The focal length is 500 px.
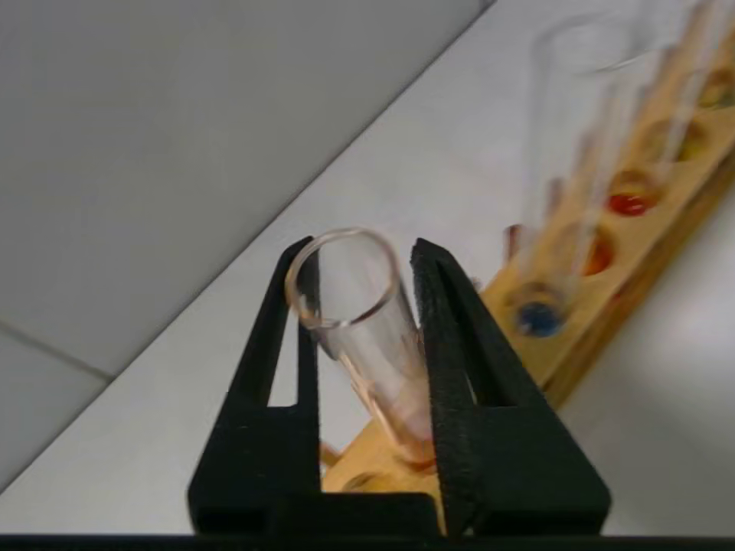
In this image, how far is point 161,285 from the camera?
11.61 inches

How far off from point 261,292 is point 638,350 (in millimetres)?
208

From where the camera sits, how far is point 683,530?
20.4cm

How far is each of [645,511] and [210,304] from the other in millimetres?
252

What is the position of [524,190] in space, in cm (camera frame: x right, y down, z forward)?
(9.1, -5.0, 29.8)

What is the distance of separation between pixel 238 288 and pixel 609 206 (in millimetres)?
220

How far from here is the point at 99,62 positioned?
204 millimetres

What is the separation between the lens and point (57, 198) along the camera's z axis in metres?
0.222

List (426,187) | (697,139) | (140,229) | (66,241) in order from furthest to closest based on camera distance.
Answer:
(426,187) > (140,229) > (66,241) > (697,139)

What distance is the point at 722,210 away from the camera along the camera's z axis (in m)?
0.262

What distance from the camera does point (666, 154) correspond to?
187 millimetres

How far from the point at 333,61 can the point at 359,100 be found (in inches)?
1.54

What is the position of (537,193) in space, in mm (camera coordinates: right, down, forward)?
(97, -48, 295)

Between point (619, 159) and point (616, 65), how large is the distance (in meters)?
0.173

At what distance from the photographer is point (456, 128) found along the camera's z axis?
33.5 centimetres

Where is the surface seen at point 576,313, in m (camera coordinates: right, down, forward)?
(0.068, 0.012, 0.168)

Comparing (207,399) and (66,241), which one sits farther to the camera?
(207,399)

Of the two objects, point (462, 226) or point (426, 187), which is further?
point (426, 187)

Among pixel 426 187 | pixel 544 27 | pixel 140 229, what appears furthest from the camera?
pixel 544 27

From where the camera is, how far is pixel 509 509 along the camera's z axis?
6.5cm

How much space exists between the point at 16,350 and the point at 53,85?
0.470ft

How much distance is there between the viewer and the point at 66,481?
28.4 cm

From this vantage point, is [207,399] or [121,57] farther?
[207,399]
